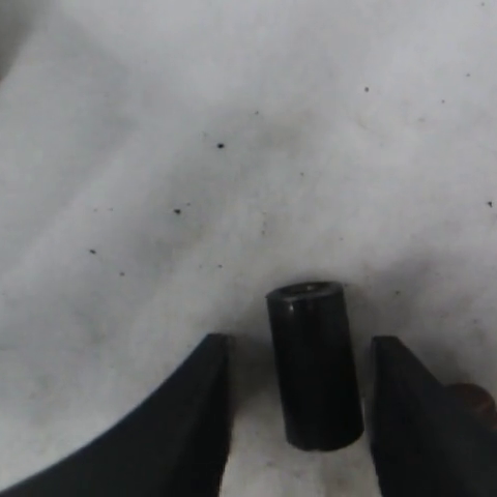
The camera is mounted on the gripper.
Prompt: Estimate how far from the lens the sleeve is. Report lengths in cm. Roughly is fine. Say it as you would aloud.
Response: Twelve centimetres

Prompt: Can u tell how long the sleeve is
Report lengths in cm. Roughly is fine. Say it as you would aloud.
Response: Four centimetres

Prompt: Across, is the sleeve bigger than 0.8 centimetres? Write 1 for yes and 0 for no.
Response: 1

